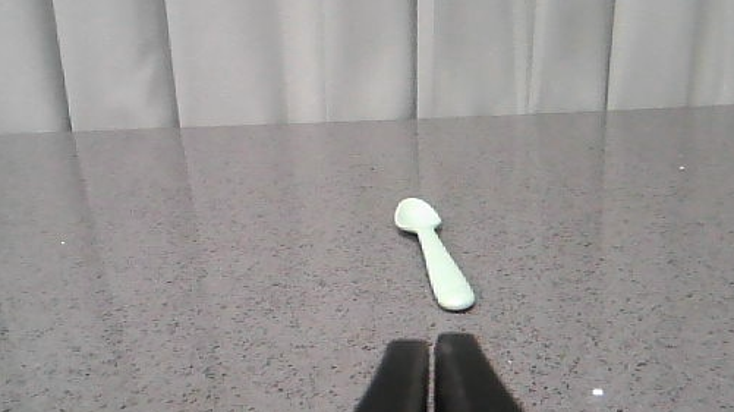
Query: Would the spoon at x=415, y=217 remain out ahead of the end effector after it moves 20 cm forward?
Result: yep
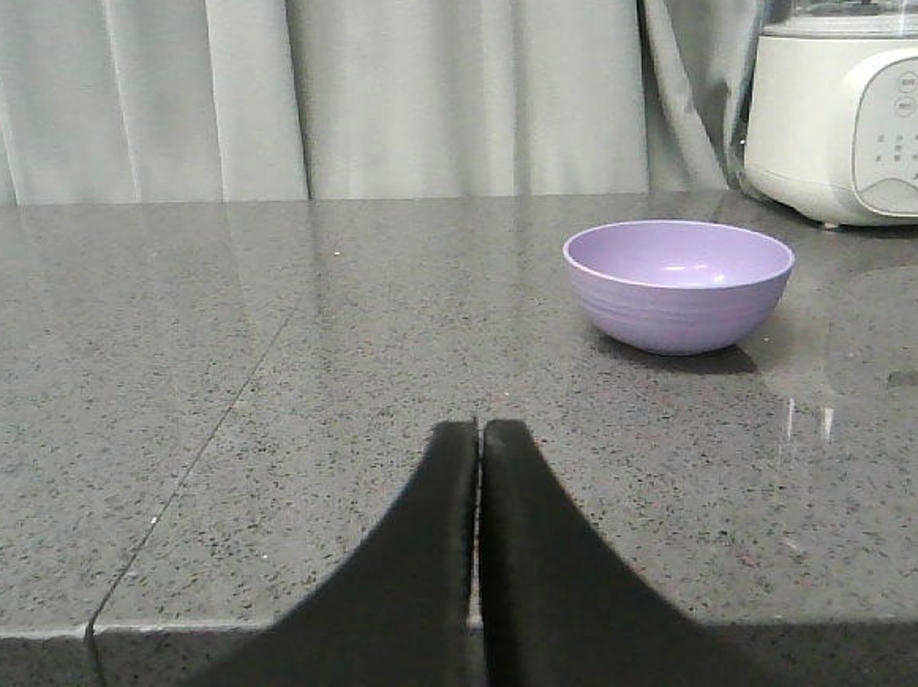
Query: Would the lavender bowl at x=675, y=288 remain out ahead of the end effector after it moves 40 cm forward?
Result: nope
